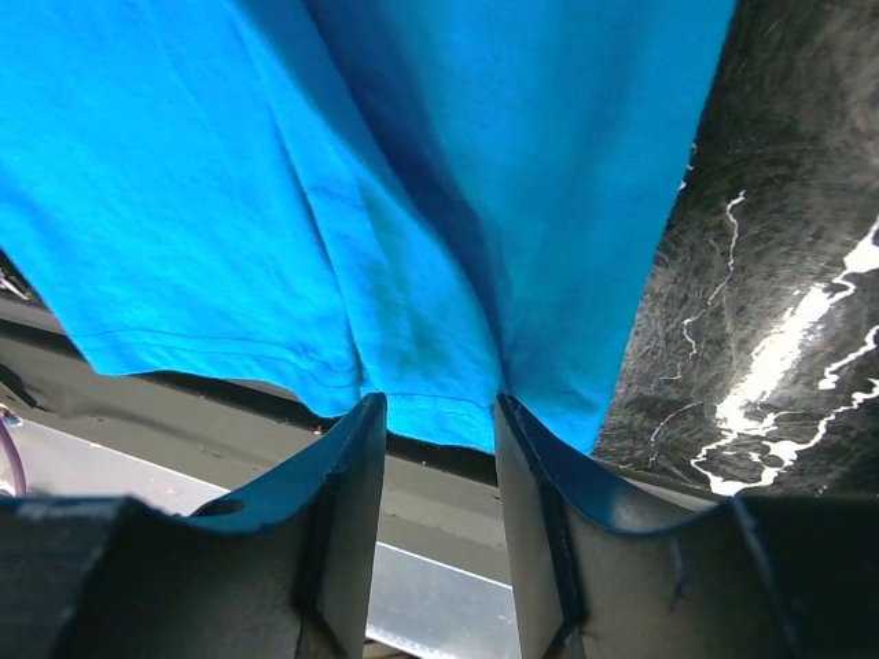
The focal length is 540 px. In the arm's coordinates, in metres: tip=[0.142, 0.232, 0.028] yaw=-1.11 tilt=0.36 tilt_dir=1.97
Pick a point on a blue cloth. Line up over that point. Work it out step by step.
Blue cloth: pixel (331, 199)
Where the gripper would land: (445, 389)
Error right in the picture: about -0.027 m
Error up in the picture: about 0.055 m
Picture right, in the arm's axes = (cos(yaw), sin(yaw)) = (cos(-1.11), sin(-1.11)) = (0.445, -0.896)
Picture up, in the arm's axes = (-sin(yaw), cos(yaw)) = (0.896, 0.445)
Move = error right * picture right + error up * picture up = -0.027 * (0.445, -0.896) + 0.055 * (0.896, 0.445) = (0.037, 0.049) m
Target = tip + move = (0.142, 0.232) + (0.037, 0.049) = (0.179, 0.281) m
Length of the move = sqrt(0.037^2 + 0.049^2) = 0.061 m
Lined up before moving (within 0.02 m)? 0.061 >= 0.02, so no
